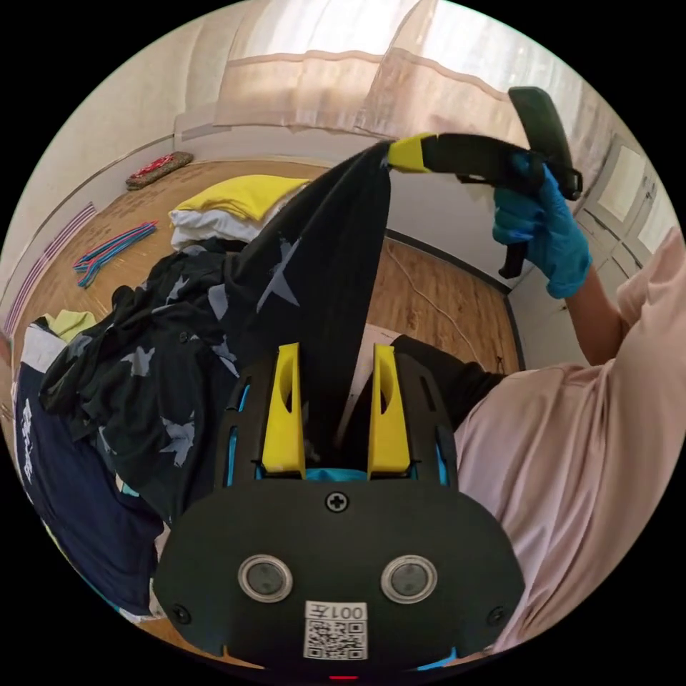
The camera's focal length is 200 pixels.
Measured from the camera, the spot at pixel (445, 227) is 131.5 centimeters away.
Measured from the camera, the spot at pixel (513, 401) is 15.0 centimeters away.
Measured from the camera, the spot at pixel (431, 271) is 143.8 centimeters away.
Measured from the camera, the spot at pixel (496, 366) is 111.2 centimeters away.
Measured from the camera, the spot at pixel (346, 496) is 4.8 centimeters away.
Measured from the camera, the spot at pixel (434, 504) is 4.4 centimeters away.
